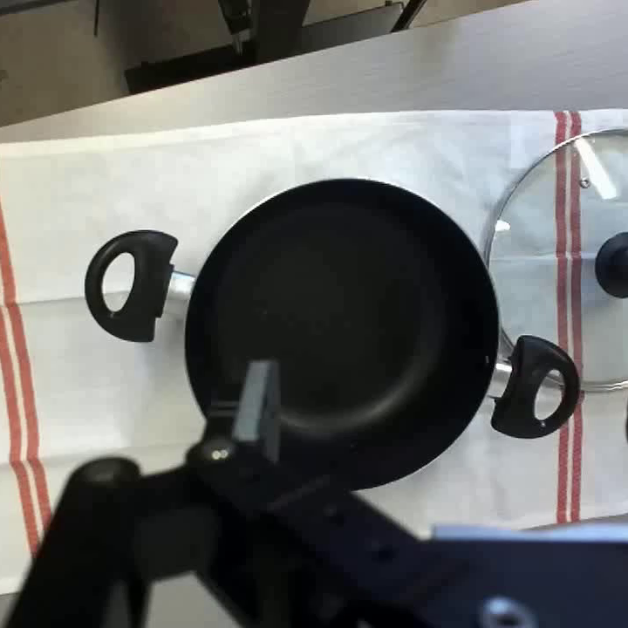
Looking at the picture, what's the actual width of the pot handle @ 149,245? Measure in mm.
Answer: 58 millimeters
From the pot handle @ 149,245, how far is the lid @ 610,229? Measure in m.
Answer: 0.424 meters
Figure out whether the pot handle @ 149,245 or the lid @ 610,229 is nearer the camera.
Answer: the pot handle
